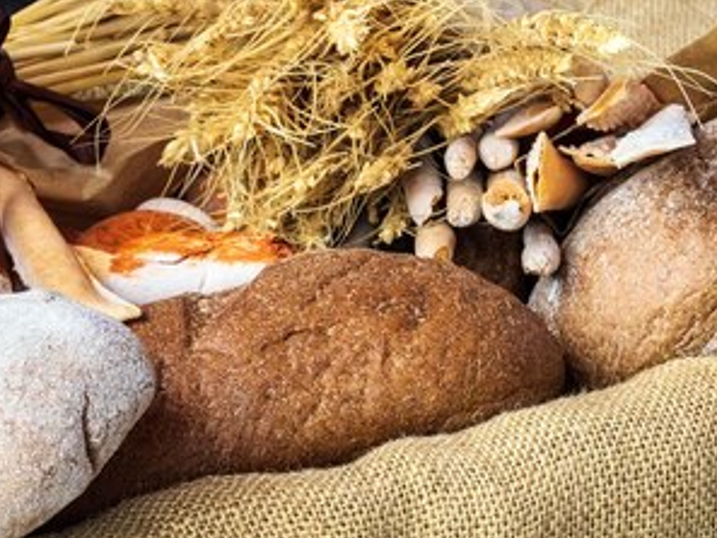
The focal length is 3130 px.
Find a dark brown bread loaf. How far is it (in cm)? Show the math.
Position in the image: (322, 367)
Edges: (66, 517), (534, 319)
Size in the image = √((534 − 66)² + (517 − 319)²) = 508 px
Real size ≈ 24.6 cm
Distance from the camera = focal length × real size ÷ size in the image = 3130 × 24.6 ÷ 508 = 151.6 cm
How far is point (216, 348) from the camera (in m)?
1.515
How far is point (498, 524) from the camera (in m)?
1.458
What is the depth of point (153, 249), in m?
1.606
